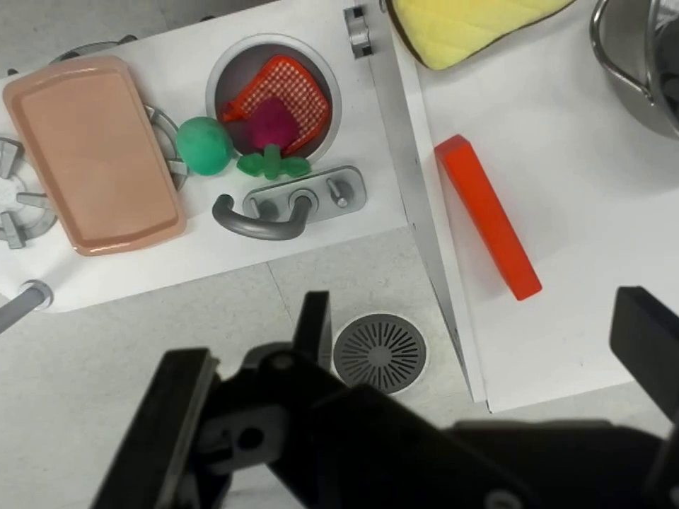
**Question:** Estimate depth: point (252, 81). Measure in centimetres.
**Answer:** 66.1 cm

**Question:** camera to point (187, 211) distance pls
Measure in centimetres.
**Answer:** 67.4 cm

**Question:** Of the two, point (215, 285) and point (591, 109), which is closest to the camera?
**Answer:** Point (591, 109)

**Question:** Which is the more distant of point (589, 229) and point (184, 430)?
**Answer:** Point (589, 229)

